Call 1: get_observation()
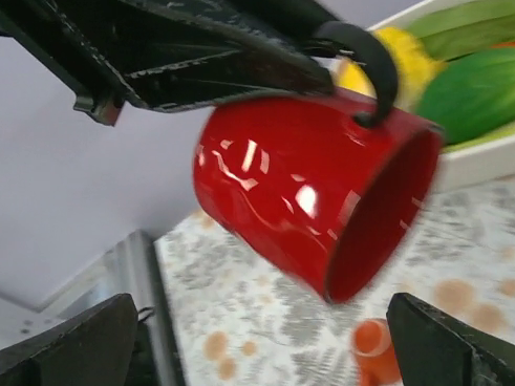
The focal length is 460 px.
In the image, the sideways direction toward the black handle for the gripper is right.
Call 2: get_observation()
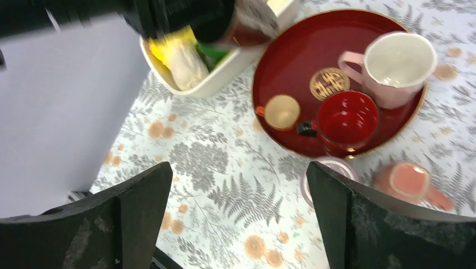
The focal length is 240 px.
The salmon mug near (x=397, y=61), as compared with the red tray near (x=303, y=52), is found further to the right in the image.
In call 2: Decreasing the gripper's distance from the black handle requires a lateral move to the right.
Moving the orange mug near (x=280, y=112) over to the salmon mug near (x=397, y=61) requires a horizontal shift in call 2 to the right.
